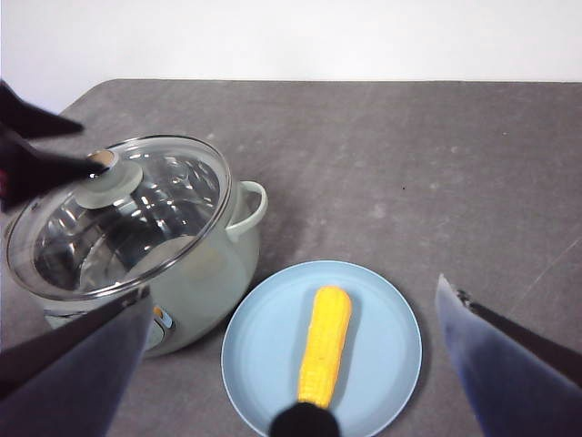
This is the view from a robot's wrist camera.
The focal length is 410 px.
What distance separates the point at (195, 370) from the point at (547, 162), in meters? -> 0.519 m.
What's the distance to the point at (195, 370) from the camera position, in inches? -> 17.3 in.
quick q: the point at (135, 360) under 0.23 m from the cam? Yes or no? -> Yes.
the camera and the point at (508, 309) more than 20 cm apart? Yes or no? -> Yes.
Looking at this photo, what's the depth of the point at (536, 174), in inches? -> 21.5 in.
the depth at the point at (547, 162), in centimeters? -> 55.6 cm.
